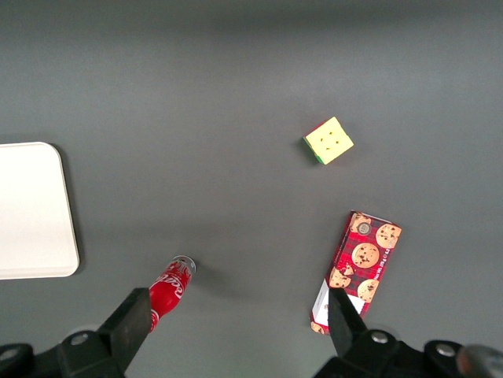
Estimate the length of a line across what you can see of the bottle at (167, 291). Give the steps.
True size ~ 5.0 cm
Edge pixels: (155, 282), (178, 301)
Size in pixels = sqrt((178 - 155)**2 + (301 - 282)**2) = 30 px
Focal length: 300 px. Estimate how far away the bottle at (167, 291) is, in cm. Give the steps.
Depth = focal length * true size / size in pixels = 300 * 5.0 / 30 = 50.0 cm
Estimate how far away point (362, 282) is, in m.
0.548
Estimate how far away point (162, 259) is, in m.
0.598
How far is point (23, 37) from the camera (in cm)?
53.4
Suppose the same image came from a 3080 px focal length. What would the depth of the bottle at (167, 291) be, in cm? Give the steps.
Depth = focal length * true size / size in pixels = 3080 * 5.0 / 30 = 513.3 cm
